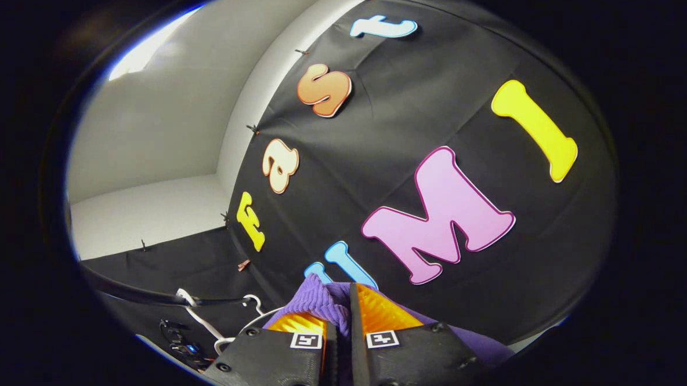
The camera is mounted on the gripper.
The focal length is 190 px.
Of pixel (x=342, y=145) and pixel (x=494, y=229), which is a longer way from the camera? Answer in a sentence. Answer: Pixel (x=342, y=145), it's more distant.
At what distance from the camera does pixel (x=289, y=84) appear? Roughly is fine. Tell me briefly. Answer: Looks like 66 cm.
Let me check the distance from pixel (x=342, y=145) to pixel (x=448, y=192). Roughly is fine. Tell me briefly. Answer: roughly 33 cm
